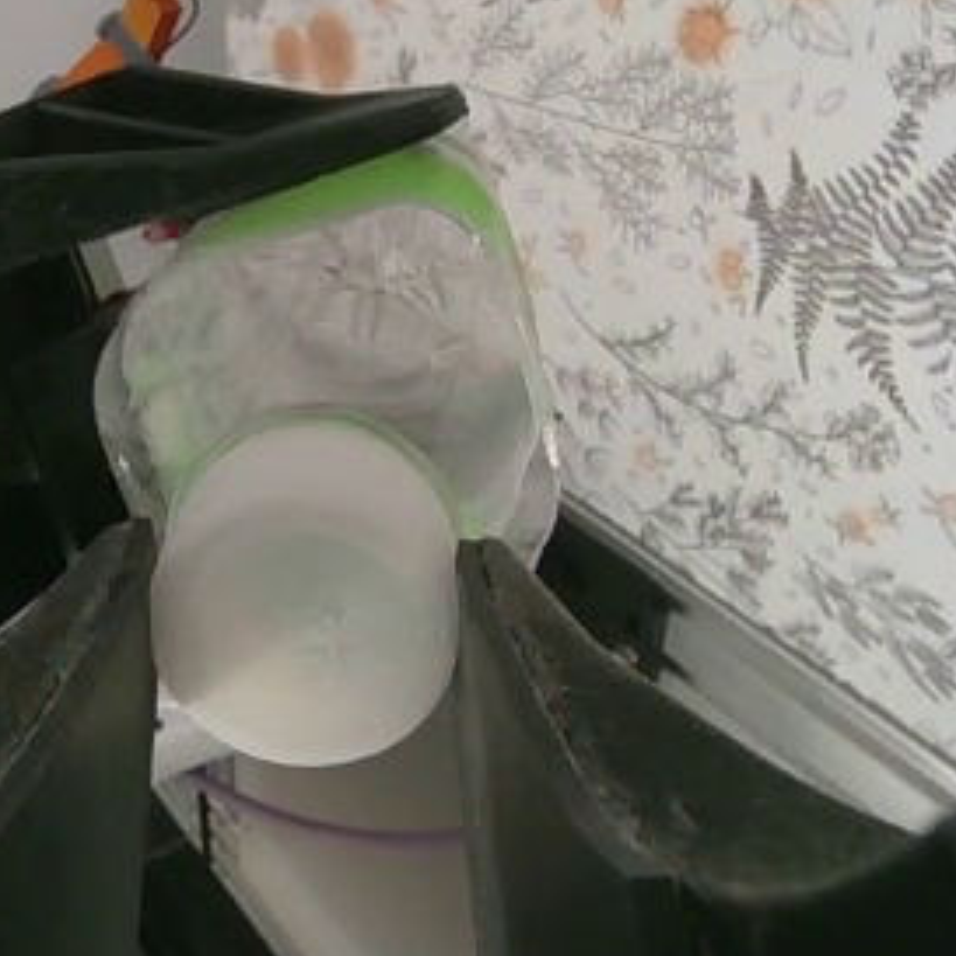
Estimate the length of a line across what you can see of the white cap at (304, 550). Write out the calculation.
Physical span ≈ 3.5 cm
Opposite edges: (304, 421), (304, 765)
Apparent span = 765 - 421 = 344 px
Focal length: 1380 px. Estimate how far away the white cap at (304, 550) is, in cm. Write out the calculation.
Distance from the camera = focal length × physical span / apparent span = 1380 × 3.5 / 344 = 14.0 cm
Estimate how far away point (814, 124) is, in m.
0.432
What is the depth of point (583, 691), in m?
0.096
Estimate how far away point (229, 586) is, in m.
0.138
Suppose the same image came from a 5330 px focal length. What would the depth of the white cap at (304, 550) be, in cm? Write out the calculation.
Distance from the camera = focal length × physical span / apparent span = 5330 × 3.5 / 344 = 54.2 cm
